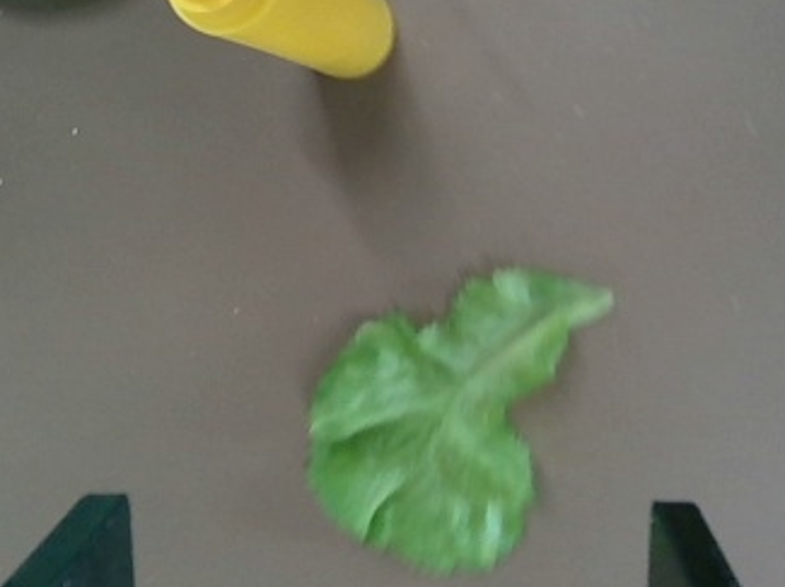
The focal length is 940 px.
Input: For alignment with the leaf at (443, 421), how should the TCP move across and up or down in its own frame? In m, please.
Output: right 0.005 m / down 0.083 m
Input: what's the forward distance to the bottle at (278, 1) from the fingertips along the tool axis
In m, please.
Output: 0.189 m
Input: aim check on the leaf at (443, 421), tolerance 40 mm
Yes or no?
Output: no
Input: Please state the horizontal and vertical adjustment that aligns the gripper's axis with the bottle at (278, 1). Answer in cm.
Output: left 5.3 cm / up 10.5 cm
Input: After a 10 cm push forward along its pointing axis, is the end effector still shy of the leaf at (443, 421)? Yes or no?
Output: yes
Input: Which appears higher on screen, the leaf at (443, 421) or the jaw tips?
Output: the leaf at (443, 421)
